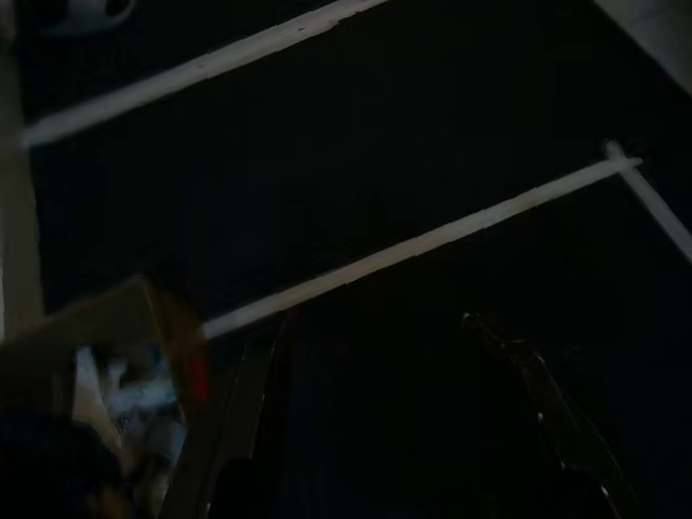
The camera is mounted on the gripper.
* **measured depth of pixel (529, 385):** 8 cm.
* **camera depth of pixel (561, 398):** 8 cm.
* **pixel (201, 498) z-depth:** 6 cm.
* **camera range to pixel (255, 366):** 8 cm.
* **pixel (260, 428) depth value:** 7 cm.
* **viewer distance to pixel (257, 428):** 7 cm.
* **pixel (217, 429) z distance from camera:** 7 cm.
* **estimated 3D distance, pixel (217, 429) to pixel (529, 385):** 5 cm.
